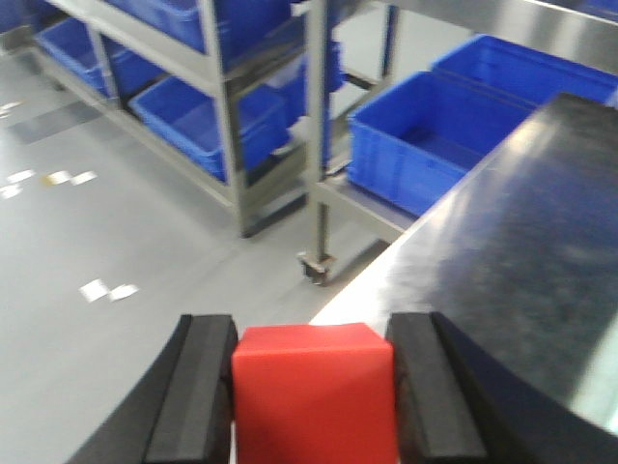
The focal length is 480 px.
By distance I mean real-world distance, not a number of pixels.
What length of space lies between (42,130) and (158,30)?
93.9 centimetres

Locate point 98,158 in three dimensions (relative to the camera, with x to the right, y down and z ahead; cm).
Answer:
(-77.4, -20.4, 175.4)

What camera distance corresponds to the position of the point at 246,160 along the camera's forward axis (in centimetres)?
141.8

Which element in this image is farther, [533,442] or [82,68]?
[82,68]

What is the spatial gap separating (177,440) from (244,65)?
1153 millimetres

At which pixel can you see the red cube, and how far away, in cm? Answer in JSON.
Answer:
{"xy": [314, 400], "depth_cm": 10.2}

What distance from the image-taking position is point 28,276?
1351 mm

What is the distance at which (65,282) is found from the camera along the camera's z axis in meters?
1.341

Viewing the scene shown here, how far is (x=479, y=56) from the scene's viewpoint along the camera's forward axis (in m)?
1.400

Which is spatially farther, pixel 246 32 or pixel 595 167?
pixel 246 32

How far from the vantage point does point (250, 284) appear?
1355 mm

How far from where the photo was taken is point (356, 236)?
4.927ft

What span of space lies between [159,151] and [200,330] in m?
1.593

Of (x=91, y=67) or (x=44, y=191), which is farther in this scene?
(x=91, y=67)

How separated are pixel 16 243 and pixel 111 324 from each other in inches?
18.05

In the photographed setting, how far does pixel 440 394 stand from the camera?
85 mm

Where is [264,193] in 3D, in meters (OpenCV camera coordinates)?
(-0.139, -0.061, 1.454)

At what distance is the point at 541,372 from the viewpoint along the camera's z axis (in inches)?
13.66
